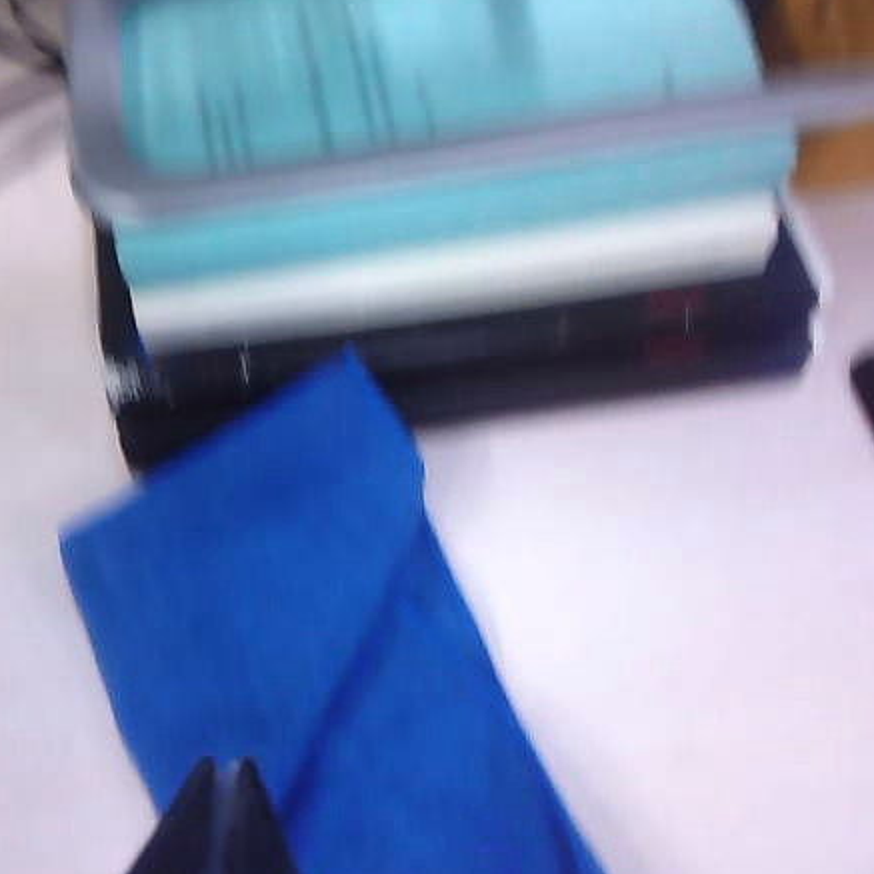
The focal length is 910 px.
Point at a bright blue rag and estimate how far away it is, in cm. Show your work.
Pixel: (279, 619)
Edge pixels: (144, 775), (475, 628)
Span in pixels = sqrt((475 - 144)**2 + (775 - 628)**2) = 362 px
Physical span ~ 13.7 cm
Distance = focal length * physical span / span in pixels = 910 * 13.7 / 362 = 34.4 cm
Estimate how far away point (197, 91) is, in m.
0.365
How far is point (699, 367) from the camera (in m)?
0.383
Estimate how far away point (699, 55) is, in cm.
35.5
